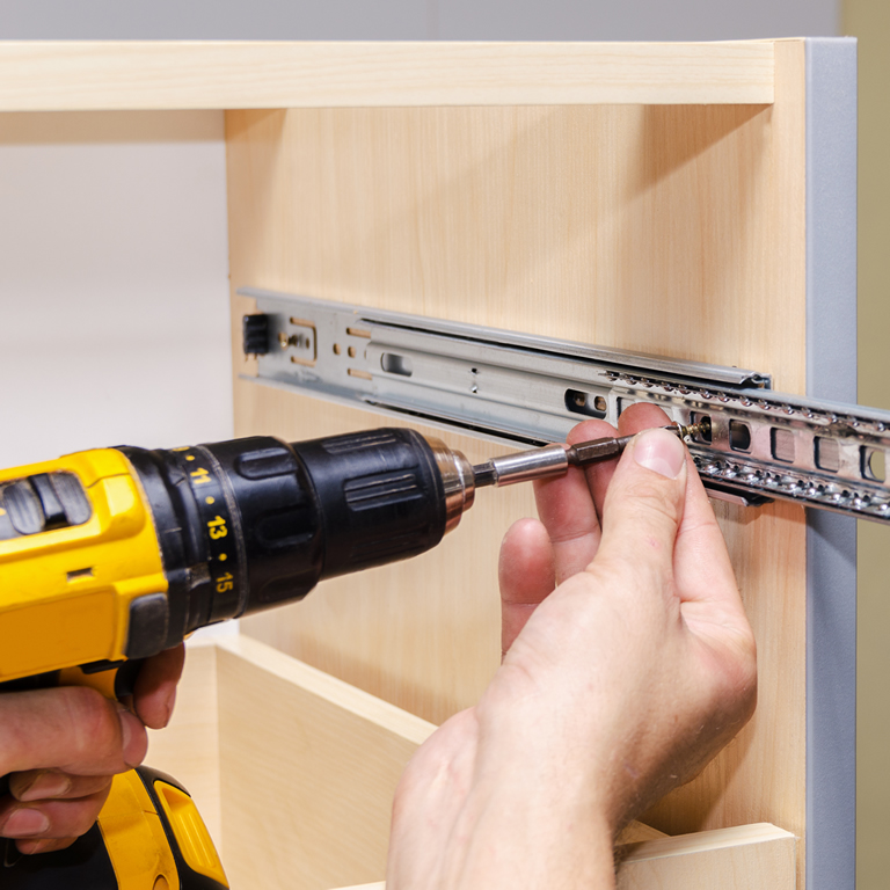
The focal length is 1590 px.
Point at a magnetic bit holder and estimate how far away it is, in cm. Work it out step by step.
Pixel: (561, 459)
Opposite edges: (475, 478), (707, 424)
Apparent size = √((707 − 475)² + (478 − 424)²) = 238 px
Physical size ≈ 9.0 cm
Distance from the camera = focal length × physical size / apparent size = 1590 × 9.0 / 238 = 60.1 cm
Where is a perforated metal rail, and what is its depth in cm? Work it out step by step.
Pixel: (575, 391)
Opposite edges: (246, 326), (885, 460)
Apparent size = √((885 − 246)² + (460 − 326)²) = 653 px
Physical size ≈ 27.8 cm
Distance from the camera = focal length × physical size / apparent size = 1590 × 27.8 / 653 = 67.7 cm
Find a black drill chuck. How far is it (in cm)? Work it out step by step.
Pixel: (289, 519)
Opposite edges: (163, 554), (469, 467)
Apparent size = √((469 − 163)² + (554 − 467)²) = 318 px
Physical size ≈ 11.5 cm
Distance from the camera = focal length × physical size / apparent size = 1590 × 11.5 / 318 = 57.5 cm
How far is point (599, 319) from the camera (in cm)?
65.7
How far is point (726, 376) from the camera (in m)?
0.588
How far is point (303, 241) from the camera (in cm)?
87.6
